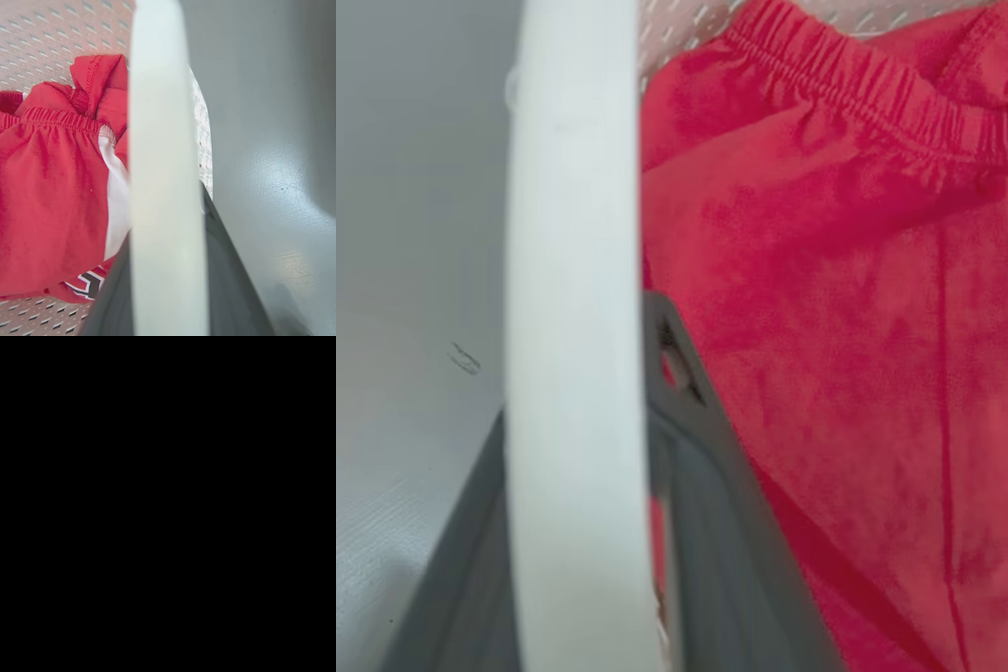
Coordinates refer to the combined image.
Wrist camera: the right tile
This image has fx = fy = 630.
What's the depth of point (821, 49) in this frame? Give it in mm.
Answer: 159 millimeters
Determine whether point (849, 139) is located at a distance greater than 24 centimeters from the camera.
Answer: no
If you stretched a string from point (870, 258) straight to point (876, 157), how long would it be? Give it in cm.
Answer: 2.7 centimeters
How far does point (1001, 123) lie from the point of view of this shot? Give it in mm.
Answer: 163 millimeters
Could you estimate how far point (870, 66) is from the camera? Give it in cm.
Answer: 15.9 centimeters
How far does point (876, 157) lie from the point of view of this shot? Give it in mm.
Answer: 163 millimeters
